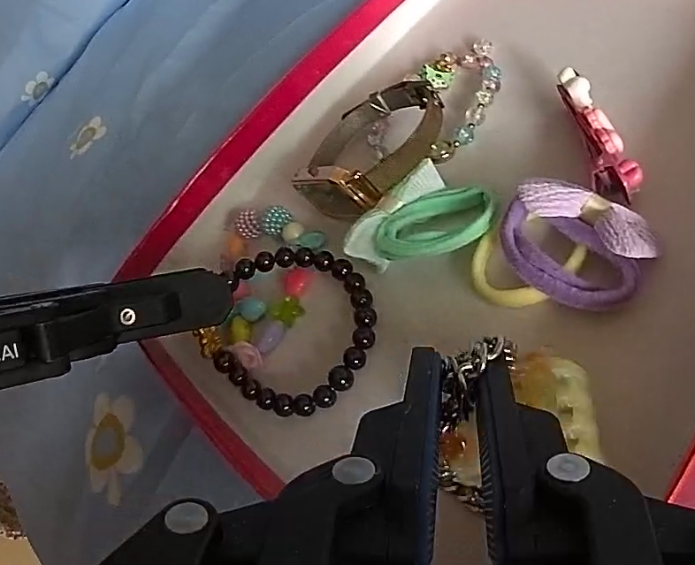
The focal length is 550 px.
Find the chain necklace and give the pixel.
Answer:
[483, 355]

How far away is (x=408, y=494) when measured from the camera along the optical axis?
0.080 m

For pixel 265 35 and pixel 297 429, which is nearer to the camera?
pixel 297 429

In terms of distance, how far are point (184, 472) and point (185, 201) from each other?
4.44 inches

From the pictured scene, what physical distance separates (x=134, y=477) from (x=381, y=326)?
4.73 inches

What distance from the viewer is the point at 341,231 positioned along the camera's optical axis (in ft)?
0.681

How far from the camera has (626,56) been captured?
0.617 ft

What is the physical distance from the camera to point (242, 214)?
0.231 meters

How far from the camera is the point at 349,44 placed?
24.8 centimetres

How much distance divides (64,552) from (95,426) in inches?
2.47

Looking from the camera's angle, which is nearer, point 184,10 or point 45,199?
point 45,199

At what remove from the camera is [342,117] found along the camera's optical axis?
22.8 cm

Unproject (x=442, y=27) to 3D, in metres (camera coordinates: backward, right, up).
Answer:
(-0.252, 0.045, 0.129)

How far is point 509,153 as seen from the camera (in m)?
0.191

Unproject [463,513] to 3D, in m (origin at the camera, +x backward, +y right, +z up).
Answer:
(-0.138, 0.029, -0.064)

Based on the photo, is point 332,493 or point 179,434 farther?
point 179,434

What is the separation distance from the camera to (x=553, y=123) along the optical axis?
0.619ft

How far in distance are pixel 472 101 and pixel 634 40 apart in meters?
0.077
